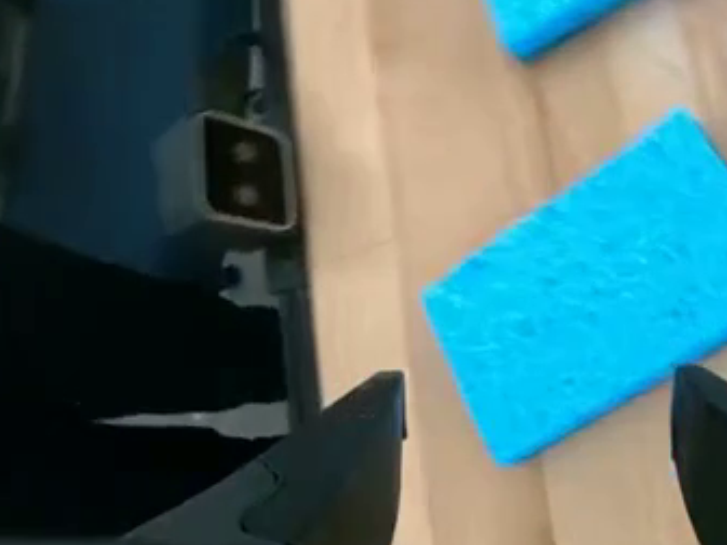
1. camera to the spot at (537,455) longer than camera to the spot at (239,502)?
Yes
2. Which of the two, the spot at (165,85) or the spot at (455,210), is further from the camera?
spot at (165,85)
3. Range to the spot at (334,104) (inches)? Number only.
11.7
